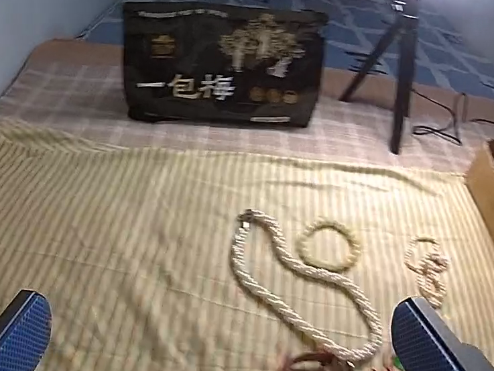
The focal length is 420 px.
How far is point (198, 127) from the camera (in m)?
0.488
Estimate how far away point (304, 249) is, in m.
0.357
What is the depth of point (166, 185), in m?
0.405
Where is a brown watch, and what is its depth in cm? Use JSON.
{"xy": [336, 369], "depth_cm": 26.0}
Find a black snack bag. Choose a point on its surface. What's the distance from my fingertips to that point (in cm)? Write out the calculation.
Where the fingertips would meet: at (215, 288), depth ≈ 13.1 cm
Black snack bag: at (194, 60), depth ≈ 45.5 cm
Ahead = object depth - fingertip depth = 45.5 - 13.1 = 32.4 cm
Right of the fingertips ≈ -2.4 cm
Down from the fingertips ≈ -17.0 cm
Total distance = √(ahead² + right² + down²) = √(32.4² + (-2.4)² + (-17.0)²) = 36.7 cm
